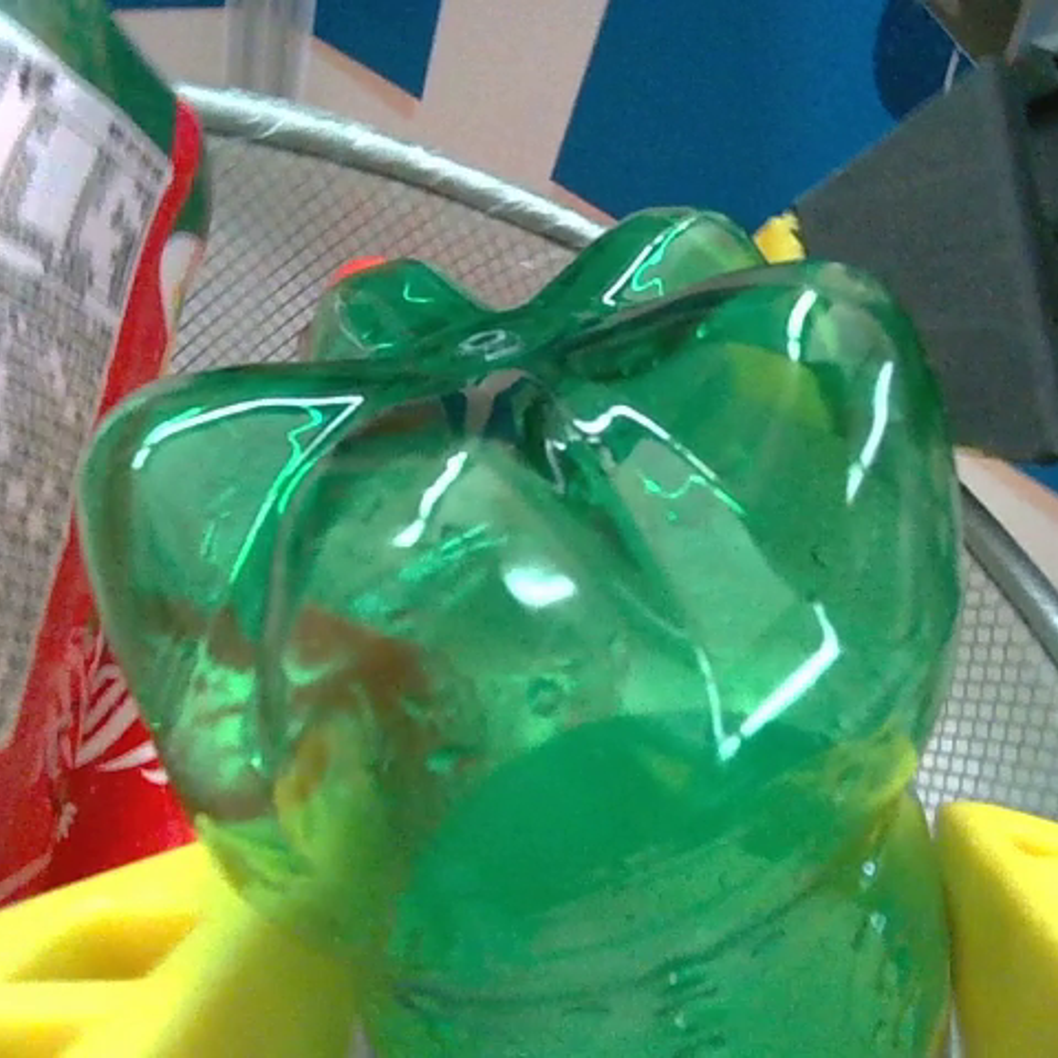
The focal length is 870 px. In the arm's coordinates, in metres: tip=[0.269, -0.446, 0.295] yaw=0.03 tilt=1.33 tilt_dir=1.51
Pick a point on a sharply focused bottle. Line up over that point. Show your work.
Sharply focused bottle: at (530, 622)
Going straight down, the gripper lands at: (650, 850)
Gap right in the picture ≈ -0.023 m
Gap up in the picture ≈ -0.008 m (as if seen from straight overhead; perspective puts the point's pixel above the landing spot)
Picture right, in the arm's axes = (cos(yaw), sin(yaw)) = (cos(0.03), sin(0.03)) = (1.000, 0.030)
Picture up, in the arm's axes = (-sin(yaw), cos(yaw)) = (-0.030, 1.000)
Move = gap right · picture right + gap up · picture up = -0.023 · (1.000, 0.030) + (-0.008) · (-0.030, 1.000) = (-0.023, -0.009) m
Target = tip + move = (0.269, -0.446) + (-0.023, -0.009) = (0.246, -0.455) m
Length of the move = √((-0.023)² + (-0.009)²) = 0.025 m
Already lined up (within 0.02 m)? 0.025 ≥ 0.02, so no
